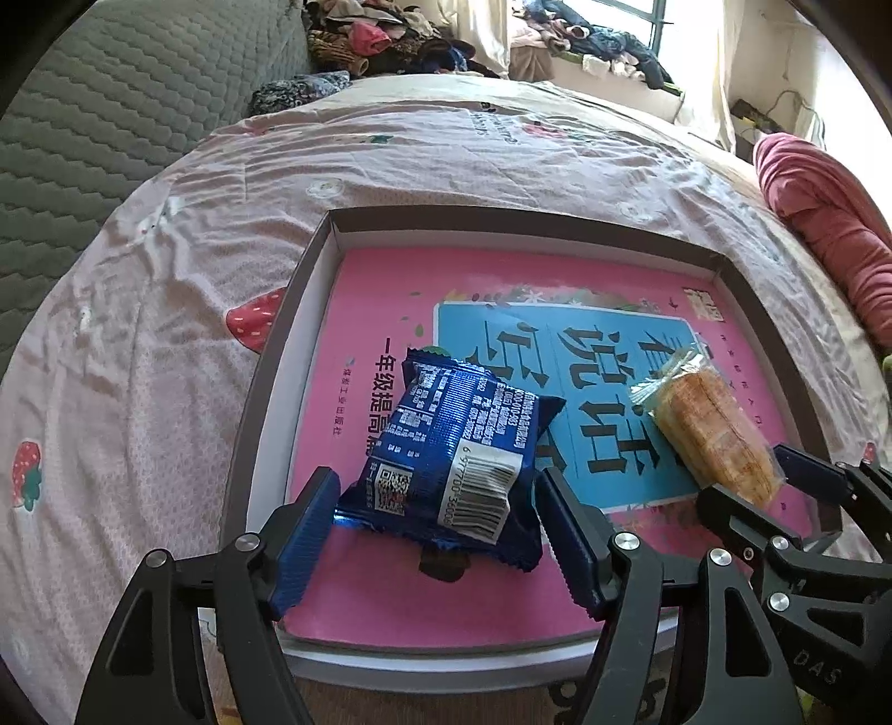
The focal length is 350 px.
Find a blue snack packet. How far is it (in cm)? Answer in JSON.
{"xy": [457, 463], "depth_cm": 11.0}
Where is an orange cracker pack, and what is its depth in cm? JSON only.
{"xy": [713, 432], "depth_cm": 11.6}
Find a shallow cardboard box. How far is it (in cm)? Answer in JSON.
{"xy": [267, 380], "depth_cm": 12.9}
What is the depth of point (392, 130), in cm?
34.8
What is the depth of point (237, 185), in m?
0.28
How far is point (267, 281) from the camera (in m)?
0.20
